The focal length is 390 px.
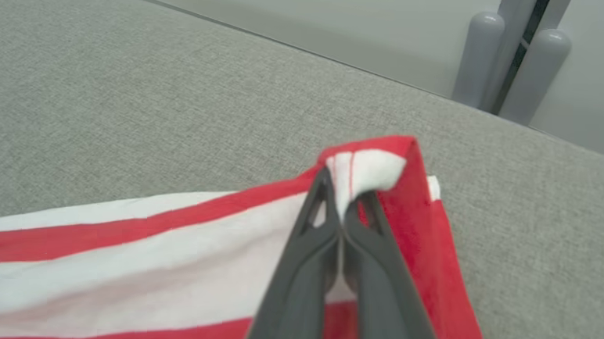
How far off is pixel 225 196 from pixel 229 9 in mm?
561

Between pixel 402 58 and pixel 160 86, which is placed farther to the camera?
pixel 402 58

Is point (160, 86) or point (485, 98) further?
point (485, 98)

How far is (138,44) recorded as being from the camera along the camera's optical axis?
26.7 cm

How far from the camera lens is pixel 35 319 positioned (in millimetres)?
160

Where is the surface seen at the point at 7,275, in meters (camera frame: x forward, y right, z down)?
(0.165, -0.118, 0.042)

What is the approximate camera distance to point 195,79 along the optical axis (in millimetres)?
241

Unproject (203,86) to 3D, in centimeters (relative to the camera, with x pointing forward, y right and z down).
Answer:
(23.7, -5.9, -5.1)

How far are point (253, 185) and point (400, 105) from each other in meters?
0.095

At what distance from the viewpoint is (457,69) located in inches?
18.66

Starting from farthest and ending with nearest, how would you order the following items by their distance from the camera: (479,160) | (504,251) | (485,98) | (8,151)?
(485,98)
(8,151)
(479,160)
(504,251)

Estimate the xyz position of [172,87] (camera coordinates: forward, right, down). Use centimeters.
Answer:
(23.8, -7.7, -5.0)

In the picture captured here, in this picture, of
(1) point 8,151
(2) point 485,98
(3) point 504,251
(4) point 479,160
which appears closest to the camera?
(3) point 504,251

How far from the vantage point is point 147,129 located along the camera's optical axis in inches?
8.55

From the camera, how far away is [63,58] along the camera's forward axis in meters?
0.265

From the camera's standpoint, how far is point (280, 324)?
6.4cm

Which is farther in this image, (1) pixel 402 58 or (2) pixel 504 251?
(1) pixel 402 58

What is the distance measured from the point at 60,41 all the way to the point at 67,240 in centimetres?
17.1

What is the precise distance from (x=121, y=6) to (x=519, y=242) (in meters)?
0.313

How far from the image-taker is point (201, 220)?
168 mm

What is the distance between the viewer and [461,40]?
44.0 cm

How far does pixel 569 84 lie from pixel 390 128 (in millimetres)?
345

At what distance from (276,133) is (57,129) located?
0.122m
